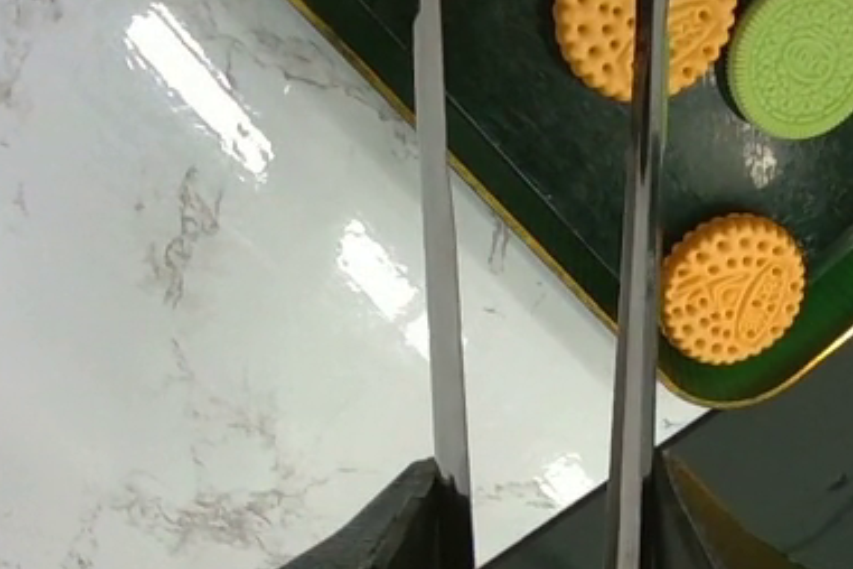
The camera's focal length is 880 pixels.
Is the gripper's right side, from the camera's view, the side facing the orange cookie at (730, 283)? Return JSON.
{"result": "yes"}

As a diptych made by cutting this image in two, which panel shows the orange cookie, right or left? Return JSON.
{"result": "right"}

